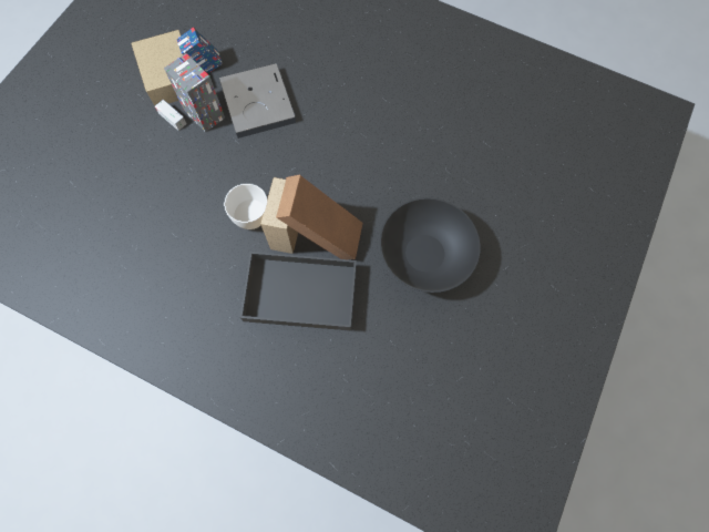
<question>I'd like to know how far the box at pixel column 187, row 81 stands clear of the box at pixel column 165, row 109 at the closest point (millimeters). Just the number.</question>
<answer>17</answer>
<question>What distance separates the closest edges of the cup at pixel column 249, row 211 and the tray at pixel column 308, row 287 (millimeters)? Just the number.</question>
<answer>52</answer>
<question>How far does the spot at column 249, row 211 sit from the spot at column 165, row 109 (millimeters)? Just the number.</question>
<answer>301</answer>
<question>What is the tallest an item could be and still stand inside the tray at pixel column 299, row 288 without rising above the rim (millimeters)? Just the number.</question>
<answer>33</answer>
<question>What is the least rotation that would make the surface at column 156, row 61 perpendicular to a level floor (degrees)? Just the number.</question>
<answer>90</answer>
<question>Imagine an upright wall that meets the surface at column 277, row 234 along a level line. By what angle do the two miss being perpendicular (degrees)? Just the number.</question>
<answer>90</answer>
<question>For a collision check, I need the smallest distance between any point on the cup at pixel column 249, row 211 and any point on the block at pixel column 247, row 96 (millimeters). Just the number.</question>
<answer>148</answer>
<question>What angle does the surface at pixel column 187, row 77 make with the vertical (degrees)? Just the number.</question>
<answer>90</answer>
